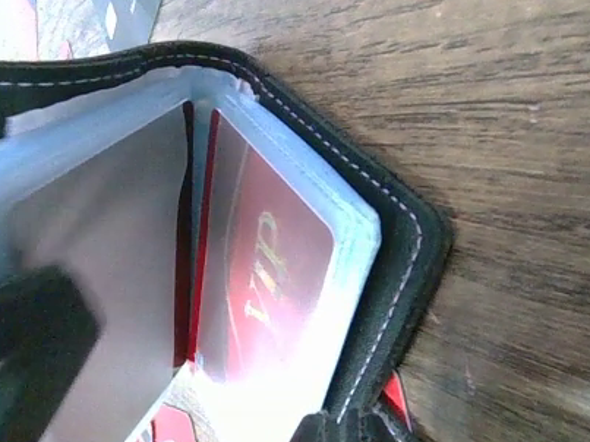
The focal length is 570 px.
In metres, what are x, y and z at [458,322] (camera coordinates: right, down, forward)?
(0.027, 0.017, 0.092)

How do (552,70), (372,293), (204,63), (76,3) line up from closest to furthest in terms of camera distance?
(552,70) < (372,293) < (204,63) < (76,3)

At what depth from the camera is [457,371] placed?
94 millimetres

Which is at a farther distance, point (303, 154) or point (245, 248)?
point (245, 248)

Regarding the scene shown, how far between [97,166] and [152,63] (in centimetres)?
2.6

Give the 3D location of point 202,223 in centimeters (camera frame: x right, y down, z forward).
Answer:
(-2.2, 0.1, 14.2)

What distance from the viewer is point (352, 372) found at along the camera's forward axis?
0.347 feet

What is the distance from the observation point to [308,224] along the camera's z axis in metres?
0.104

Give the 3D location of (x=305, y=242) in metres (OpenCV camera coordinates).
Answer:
(0.002, 0.004, 0.105)

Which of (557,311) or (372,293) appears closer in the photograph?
(557,311)

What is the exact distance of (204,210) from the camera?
5.50 inches

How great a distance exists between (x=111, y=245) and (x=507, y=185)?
0.257 feet

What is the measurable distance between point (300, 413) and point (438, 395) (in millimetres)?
32

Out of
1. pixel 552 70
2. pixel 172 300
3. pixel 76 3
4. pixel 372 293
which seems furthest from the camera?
pixel 76 3

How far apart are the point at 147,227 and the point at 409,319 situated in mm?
63

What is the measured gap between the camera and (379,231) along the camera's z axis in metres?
0.094

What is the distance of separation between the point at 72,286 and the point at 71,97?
0.123 feet

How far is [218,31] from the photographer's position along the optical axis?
0.145 m

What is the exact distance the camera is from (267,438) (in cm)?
13.8

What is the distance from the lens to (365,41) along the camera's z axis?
10.0 centimetres

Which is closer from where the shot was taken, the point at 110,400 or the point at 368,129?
the point at 368,129

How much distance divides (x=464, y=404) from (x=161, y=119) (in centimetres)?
8.1

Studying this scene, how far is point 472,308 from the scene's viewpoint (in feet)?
0.291
